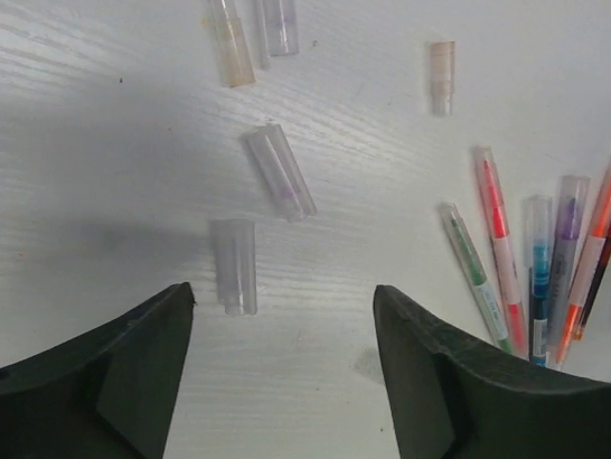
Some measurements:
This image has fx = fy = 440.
1. Does the point at (428, 396) appear deeper in the image than the point at (28, 247)? Return a boolean.
false
2. Which one's nearer, the point at (356, 29) or the point at (441, 358)?
the point at (441, 358)
3. which one closer to camera, the point at (234, 226) or the point at (327, 290)?
the point at (234, 226)
4. Let me know the depth of the point at (498, 18). A rough figure will do. Write numbers in words.
two hundred fifteen millimetres
5. So how far is the point at (428, 396) from the point at (498, 18)? A rough figure will do. Write numbers in words.
one hundred ninety-nine millimetres
6. Distance between the point at (28, 247) and the point at (234, 226) please
A rough figure will do. Write numbers in words.
seventy-five millimetres
7. How long would a straight line from the point at (356, 29) to the point at (441, 358) be? A rough figure will do. Write numbers in words.
one hundred forty-nine millimetres
